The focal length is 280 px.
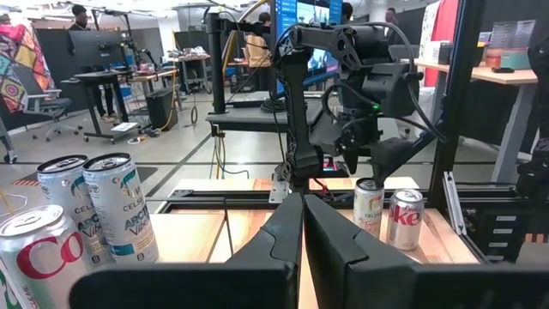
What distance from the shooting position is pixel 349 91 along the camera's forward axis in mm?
463

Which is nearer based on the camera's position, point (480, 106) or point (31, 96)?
point (480, 106)

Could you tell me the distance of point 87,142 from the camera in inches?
148.93

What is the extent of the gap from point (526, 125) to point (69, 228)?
2748 mm

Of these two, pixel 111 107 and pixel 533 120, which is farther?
pixel 111 107

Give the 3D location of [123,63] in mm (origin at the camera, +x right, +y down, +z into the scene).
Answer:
(-2137, -1299, 3850)

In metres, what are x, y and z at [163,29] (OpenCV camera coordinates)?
(-2.022, -2.267, 4.911)

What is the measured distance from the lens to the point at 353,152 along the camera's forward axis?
21.60 inches

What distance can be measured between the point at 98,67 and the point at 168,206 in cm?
383.0

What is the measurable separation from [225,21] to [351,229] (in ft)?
4.210

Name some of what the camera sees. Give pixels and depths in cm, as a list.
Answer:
- Diet Coke can (403, 219): 56.3 cm

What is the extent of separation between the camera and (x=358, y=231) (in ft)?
0.240

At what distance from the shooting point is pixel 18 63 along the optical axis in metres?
4.020

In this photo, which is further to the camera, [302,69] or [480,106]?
[480,106]

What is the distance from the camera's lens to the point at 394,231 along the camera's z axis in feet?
1.917

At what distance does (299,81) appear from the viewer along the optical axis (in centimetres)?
65.4

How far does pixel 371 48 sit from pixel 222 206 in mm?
548

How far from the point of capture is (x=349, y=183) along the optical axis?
0.856 meters
